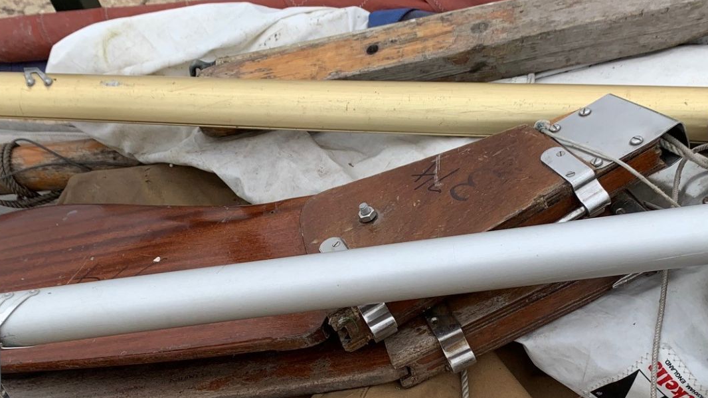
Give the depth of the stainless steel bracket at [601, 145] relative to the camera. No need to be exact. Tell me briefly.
Around 1043 millimetres.

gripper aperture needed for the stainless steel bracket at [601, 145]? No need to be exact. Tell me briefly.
Around 119 millimetres across.

